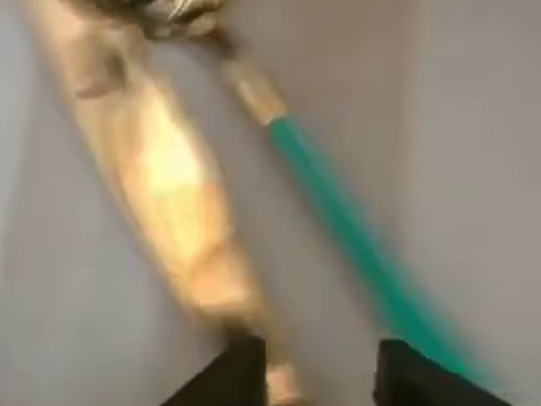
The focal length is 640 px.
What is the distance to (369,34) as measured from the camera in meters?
0.150

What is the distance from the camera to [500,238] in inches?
5.56

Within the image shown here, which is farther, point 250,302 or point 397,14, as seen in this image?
point 397,14

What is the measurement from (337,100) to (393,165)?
0.019 meters

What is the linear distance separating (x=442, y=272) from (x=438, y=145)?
0.028 m

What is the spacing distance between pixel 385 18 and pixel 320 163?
39mm

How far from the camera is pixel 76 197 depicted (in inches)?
5.20

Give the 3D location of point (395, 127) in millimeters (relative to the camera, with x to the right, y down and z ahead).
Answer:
(27, -16, 145)

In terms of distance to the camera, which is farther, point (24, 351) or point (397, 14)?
point (397, 14)

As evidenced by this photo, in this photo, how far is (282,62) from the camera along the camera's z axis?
0.478 feet

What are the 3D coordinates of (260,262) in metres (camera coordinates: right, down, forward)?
(-0.002, 0.013, 0.133)

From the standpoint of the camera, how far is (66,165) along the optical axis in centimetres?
13.4

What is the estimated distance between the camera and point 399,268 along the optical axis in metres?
0.136

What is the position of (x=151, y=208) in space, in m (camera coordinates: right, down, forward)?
(-0.024, 0.001, 0.130)

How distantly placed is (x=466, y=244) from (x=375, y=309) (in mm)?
25

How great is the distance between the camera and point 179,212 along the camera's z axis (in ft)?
0.427

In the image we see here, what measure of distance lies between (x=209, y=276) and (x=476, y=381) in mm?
60

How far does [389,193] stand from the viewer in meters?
0.141

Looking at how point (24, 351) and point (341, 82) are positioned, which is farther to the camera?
point (341, 82)

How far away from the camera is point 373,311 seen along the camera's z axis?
0.133 metres

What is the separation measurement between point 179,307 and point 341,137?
51 mm
